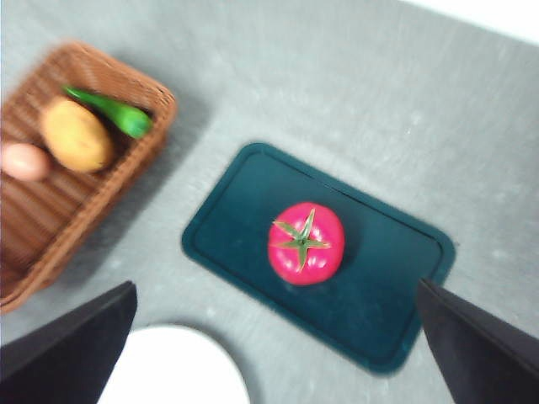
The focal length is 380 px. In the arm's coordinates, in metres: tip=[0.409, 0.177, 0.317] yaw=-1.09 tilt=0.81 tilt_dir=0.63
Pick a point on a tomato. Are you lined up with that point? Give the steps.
Tomato: at (306, 243)
Going straight down, the gripper lands at: (315, 349)
Offset right in the image ≈ -0.003 m
Offset up in the image ≈ 0.086 m
Image right, in the arm's axes = (cos(yaw), sin(yaw)) = (cos(-1.09), sin(-1.09)) = (0.462, -0.887)
Image up, in the arm's axes = (-sin(yaw), cos(yaw)) = (0.887, 0.462)
Move = offset right · image right + offset up · image up = -0.003 · (0.462, -0.887) + 0.086 · (0.887, 0.462) = (0.075, 0.042) m
New position = tip + move = (0.409, 0.177) + (0.075, 0.042) = (0.484, 0.219) m
Length of the move = √(0.075² + 0.042²) = 0.086 m
Lined up (within 0.02 m)? 0.086 ≥ 0.02, so no
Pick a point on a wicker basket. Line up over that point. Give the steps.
Wicker basket: at (49, 215)
Going straight down, the gripper lands at: (315, 349)
Offset right in the image ≈ -0.307 m
Offset up in the image ≈ 0.144 m
Image right, in the arm's axes = (cos(yaw), sin(yaw)) = (cos(-1.09), sin(-1.09)) = (0.462, -0.887)
Image up, in the arm's axes = (-sin(yaw), cos(yaw)) = (0.887, 0.462)
Move = offset right · image right + offset up · image up = -0.307 · (0.462, -0.887) + 0.144 · (0.887, 0.462) = (-0.014, 0.339) m
New position = tip + move = (0.409, 0.177) + (-0.014, 0.339) = (0.395, 0.516) m
Length of the move = √((-0.014)² + 0.339²) = 0.339 m
Lined up to begin with (within 0.02 m)? 0.339 ≥ 0.02, so no
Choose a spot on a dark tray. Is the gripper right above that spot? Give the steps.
Dark tray: at (360, 311)
Going straight down, the gripper lands at: (315, 349)
Offset right in the image ≈ 0.045 m
Offset up in the image ≈ 0.035 m
Image right, in the arm's axes = (cos(yaw), sin(yaw)) = (cos(-1.09), sin(-1.09)) = (0.462, -0.887)
Image up, in the arm's axes = (-sin(yaw), cos(yaw)) = (0.887, 0.462)
Move = offset right · image right + offset up · image up = 0.045 · (0.462, -0.887) + 0.035 · (0.887, 0.462) = (0.052, -0.024) m
New position = tip + move = (0.409, 0.177) + (0.052, -0.024) = (0.461, 0.153) m
Length of the move = √(0.052² + (-0.024)²) = 0.057 m
Lined up (within 0.02 m)? 0.057 ≥ 0.02, so no
